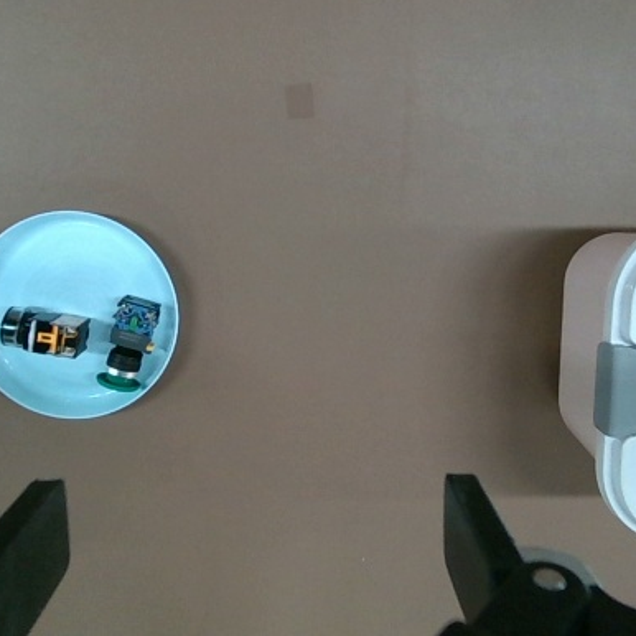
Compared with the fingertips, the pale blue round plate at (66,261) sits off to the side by 20 cm to the left.
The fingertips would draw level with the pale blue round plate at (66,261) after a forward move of 40 cm.
